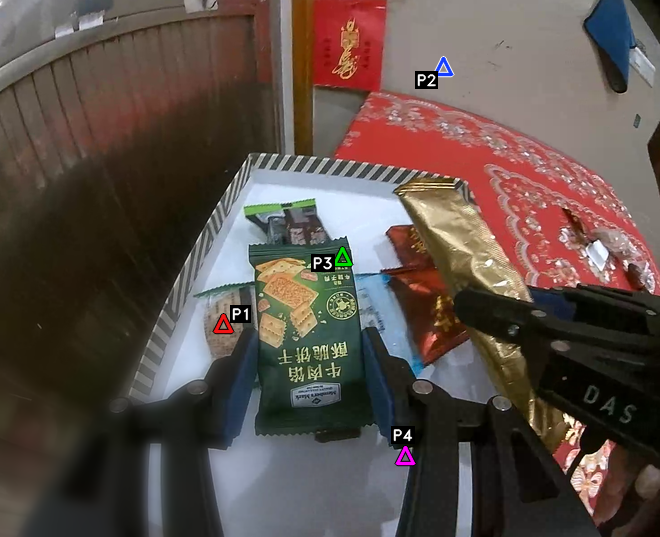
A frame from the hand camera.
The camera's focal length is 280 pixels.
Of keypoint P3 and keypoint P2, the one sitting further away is keypoint P2.
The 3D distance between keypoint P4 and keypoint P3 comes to 124 millimeters.
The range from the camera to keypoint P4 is 134 millimeters.
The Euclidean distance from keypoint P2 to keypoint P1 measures 733 millimeters.
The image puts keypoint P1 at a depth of 155 millimeters.
